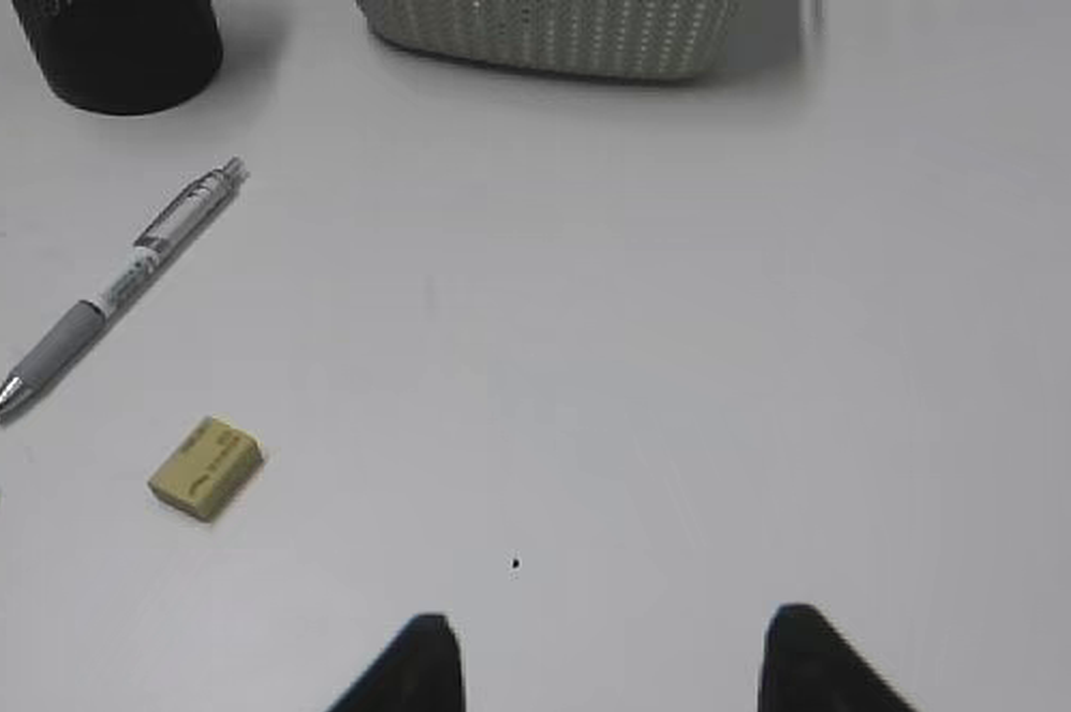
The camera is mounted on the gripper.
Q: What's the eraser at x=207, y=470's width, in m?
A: 0.033 metres
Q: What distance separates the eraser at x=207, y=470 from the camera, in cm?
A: 35.1 centimetres
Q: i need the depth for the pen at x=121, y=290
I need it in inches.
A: 15.4 inches
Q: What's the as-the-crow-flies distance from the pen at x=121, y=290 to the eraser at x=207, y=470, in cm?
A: 9.0 centimetres
